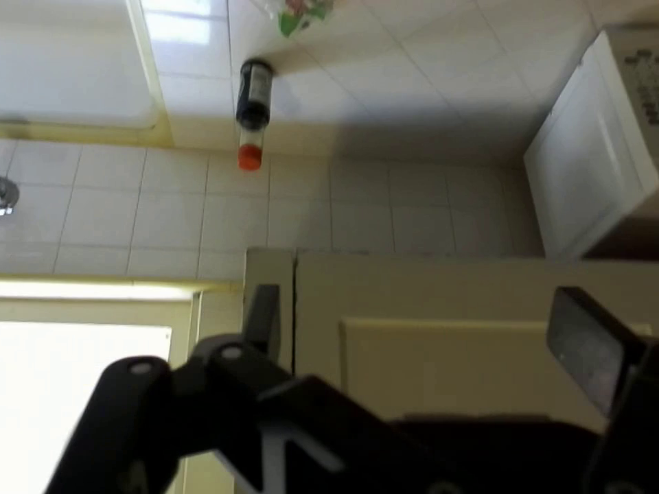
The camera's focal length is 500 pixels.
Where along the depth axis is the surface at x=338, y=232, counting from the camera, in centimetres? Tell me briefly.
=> From the lens, the surface at x=338, y=232 is about 85.0 centimetres away.
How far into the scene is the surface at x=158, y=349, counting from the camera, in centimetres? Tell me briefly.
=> Relative to the camera, the surface at x=158, y=349 sits at a depth of 79.3 centimetres.
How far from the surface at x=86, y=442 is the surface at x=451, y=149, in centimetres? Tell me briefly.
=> The distance from the surface at x=451, y=149 to the surface at x=86, y=442 is 88.2 centimetres.
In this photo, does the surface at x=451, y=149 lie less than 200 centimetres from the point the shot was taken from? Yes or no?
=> yes
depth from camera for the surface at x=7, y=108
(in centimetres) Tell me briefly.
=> The camera is separated from the surface at x=7, y=108 by 83.5 centimetres.
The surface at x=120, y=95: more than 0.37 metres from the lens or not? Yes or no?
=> yes
